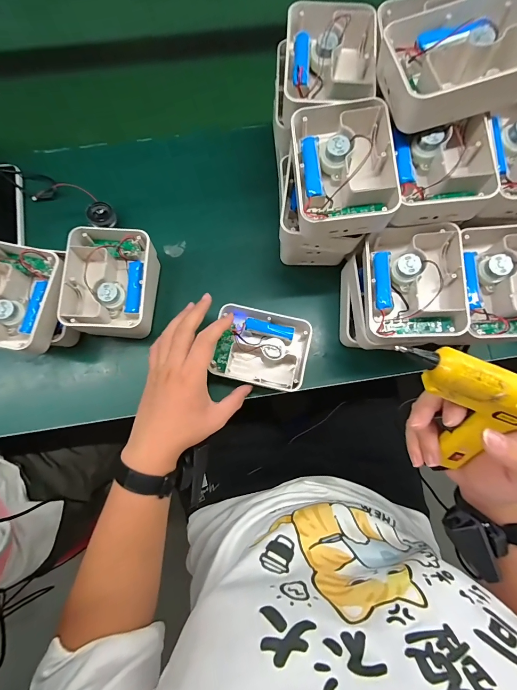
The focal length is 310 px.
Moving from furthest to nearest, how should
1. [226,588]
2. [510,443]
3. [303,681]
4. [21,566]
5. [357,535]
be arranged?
[21,566]
[357,535]
[226,588]
[510,443]
[303,681]

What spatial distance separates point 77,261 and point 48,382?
17.6 centimetres

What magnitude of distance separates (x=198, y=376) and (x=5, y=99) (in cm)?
69.8

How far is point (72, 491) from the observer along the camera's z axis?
1.827 feet

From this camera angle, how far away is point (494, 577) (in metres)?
0.305

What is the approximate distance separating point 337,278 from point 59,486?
1.974ft

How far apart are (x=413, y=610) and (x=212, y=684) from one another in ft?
0.536

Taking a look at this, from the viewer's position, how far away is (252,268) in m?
0.491

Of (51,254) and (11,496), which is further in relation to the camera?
(11,496)

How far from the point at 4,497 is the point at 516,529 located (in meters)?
0.684

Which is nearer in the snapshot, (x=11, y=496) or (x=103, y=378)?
(x=103, y=378)

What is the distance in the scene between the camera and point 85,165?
49.5cm

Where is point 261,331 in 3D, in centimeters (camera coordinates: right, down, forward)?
(0.4, -1.9, 42.5)

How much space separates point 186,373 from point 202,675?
24.2 cm

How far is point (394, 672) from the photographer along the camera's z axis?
202 mm

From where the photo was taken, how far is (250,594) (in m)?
0.274

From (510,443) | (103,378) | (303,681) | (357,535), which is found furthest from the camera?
(103,378)

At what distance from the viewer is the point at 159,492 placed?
13.00 inches

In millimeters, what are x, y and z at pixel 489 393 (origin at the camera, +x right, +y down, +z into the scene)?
(177, 37, 235)

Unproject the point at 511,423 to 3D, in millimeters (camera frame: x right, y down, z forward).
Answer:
(215, 66, 260)

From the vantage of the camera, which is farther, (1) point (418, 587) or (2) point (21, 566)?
(2) point (21, 566)

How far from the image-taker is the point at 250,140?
0.559 m

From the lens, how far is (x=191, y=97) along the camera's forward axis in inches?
21.33
